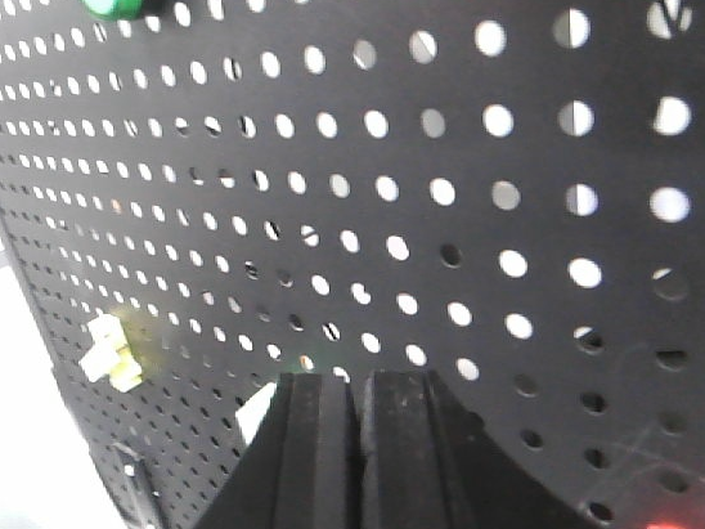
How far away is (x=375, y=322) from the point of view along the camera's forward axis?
187mm

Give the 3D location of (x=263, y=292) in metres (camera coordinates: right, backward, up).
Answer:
(-0.031, -0.219, -0.010)

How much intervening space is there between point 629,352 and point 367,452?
2.95 inches

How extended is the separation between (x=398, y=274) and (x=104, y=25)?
137 millimetres

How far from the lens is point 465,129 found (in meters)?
0.14

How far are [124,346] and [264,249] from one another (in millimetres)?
136

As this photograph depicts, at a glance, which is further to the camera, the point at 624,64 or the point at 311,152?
the point at 311,152

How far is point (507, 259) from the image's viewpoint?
0.15 meters

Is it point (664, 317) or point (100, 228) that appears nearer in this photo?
point (664, 317)

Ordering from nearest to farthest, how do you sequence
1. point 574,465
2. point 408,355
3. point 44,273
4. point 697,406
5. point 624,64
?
point 624,64, point 697,406, point 574,465, point 408,355, point 44,273

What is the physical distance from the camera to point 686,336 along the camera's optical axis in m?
0.13

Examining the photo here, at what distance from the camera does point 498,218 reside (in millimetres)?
146

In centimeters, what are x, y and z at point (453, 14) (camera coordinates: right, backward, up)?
(2.1, -13.2, 5.2)

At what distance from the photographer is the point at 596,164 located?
12.8cm

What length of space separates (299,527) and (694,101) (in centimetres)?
9.6

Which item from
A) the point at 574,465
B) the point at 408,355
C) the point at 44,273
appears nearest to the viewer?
the point at 574,465

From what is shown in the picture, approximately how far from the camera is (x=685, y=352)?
133 millimetres

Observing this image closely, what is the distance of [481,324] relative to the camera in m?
0.16

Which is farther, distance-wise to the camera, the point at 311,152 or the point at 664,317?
the point at 311,152

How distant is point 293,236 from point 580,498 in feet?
0.35

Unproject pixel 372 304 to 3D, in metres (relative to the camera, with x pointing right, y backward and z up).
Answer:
(0.006, -0.185, -0.012)

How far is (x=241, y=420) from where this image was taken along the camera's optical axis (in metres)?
0.22

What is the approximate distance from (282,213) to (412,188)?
51mm
